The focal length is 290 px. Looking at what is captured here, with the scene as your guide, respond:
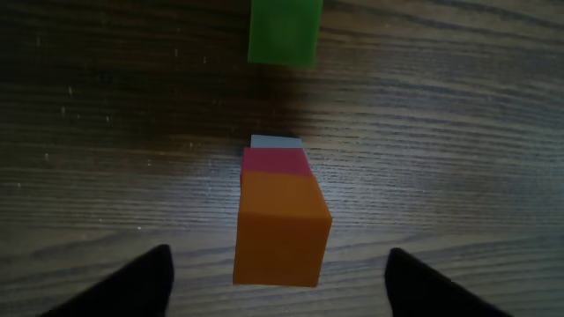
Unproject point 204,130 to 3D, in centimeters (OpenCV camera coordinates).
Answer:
(-3.6, -1.5, 14.7)

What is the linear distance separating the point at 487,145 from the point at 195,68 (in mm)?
164

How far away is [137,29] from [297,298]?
185mm

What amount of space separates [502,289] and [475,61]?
6.61 inches

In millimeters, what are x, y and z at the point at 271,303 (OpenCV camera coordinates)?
(-3, 99, 194)

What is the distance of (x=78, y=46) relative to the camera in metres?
0.13

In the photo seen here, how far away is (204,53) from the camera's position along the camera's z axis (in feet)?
0.44

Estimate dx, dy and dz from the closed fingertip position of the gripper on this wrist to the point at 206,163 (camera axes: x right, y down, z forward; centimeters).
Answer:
(-3.7, -3.4, 5.7)

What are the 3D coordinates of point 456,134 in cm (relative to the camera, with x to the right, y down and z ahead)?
(10.0, -1.4, 15.7)

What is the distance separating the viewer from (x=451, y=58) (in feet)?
0.46

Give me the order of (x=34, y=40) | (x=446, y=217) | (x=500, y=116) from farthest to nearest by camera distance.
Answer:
(x=446, y=217), (x=500, y=116), (x=34, y=40)

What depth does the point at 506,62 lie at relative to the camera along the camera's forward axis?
5.67 inches

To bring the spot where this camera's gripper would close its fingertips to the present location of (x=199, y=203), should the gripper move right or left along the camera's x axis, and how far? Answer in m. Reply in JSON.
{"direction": "left", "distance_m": 0.043}

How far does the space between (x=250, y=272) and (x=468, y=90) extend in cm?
14.3

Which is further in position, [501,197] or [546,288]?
[546,288]

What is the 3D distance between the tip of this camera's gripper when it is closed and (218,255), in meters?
0.09

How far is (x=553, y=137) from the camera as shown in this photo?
0.16 meters

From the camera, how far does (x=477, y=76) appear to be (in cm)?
14.6

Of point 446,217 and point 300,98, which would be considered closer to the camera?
point 300,98

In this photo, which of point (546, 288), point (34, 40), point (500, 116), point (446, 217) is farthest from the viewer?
point (546, 288)

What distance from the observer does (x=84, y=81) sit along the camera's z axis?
0.441 feet

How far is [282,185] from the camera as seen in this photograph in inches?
3.76

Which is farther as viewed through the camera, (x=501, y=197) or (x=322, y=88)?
(x=501, y=197)

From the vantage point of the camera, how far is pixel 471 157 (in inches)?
6.41

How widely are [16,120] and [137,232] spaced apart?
0.268 ft

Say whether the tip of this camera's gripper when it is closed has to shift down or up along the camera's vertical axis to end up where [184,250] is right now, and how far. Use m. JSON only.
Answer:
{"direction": "down", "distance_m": 0.020}
